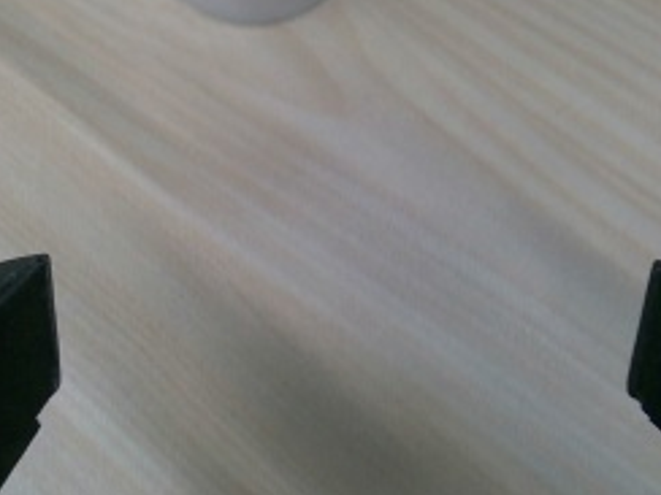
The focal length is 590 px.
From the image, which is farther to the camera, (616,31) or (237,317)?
(616,31)

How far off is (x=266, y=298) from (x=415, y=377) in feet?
0.133

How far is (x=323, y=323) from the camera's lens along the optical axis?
145mm

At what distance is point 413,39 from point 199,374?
10.9 cm

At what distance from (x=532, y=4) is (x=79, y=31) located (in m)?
0.132

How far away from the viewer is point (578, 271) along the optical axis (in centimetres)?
15.6

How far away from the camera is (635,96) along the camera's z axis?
0.171m

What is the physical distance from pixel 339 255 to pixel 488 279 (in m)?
0.038

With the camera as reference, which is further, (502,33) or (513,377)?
(502,33)

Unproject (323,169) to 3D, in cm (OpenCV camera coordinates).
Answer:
(-0.2, -2.1, 15.6)

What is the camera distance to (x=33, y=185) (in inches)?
5.75

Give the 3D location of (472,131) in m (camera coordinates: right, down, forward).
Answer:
(0.038, -0.032, 0.163)

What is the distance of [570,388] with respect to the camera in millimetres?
147

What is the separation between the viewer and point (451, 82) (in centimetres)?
16.6

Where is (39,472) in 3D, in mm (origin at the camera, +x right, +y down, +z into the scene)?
(-66, 51, 129)

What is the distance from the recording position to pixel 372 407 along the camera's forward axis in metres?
0.141

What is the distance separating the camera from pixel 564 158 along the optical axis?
164 mm

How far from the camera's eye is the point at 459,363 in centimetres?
14.6

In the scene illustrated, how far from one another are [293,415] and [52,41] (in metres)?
0.120

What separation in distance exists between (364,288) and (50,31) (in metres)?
0.113
